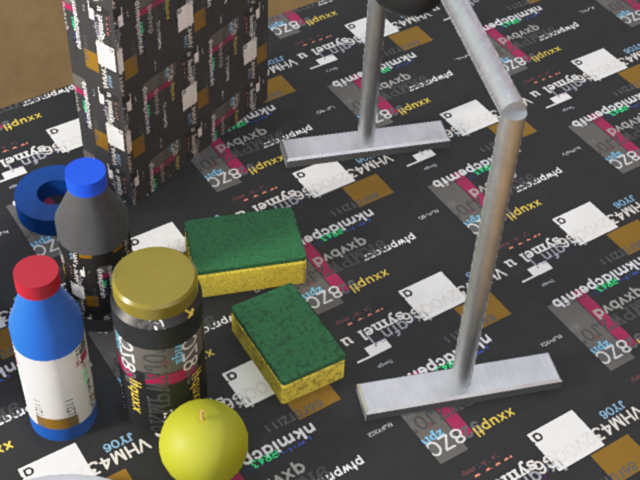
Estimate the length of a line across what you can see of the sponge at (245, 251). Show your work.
True span ~ 6.7 cm
Opposite edges: (240, 213), (251, 289)
Apparent span = sqrt((251 - 240)**2 + (289 - 213)**2) = 77 px
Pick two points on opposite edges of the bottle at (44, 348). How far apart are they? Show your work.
True span ~ 4.9 cm
Opposite edges: (15, 355), (85, 340)
Apparent span = sqrt((85 - 15)**2 + (355 - 340)**2) = 72 px
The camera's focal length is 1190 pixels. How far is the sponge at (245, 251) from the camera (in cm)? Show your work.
Depth = focal length * true span / apparent span = 1190 * 6.7 / 77 = 103.5 cm
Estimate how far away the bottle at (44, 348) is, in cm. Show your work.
Depth = focal length * true span / apparent span = 1190 * 4.9 / 72 = 81.0 cm
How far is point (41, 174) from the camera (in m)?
1.067
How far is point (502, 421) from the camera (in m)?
0.920
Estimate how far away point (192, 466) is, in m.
0.831
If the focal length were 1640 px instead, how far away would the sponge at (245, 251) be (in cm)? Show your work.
Depth = focal length * true span / apparent span = 1640 * 6.7 / 77 = 142.7 cm
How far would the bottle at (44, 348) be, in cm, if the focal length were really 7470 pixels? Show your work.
Depth = focal length * true span / apparent span = 7470 * 4.9 / 72 = 508.4 cm
